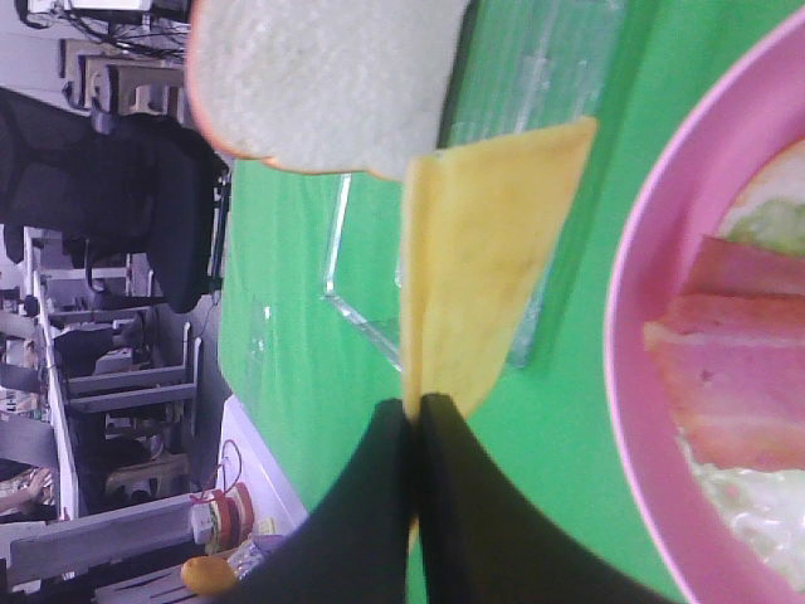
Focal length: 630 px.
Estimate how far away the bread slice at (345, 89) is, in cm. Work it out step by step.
Real span ≈ 12.8 cm
Edges: (189, 89), (445, 89)
Span in the image = 445 - 189 = 256 px
Distance = focal length * real span / span in the image = 630 * 12.8 / 256 = 31.5 cm
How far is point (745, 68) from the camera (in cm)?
17.9
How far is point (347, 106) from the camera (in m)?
0.312
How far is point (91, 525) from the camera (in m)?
1.301
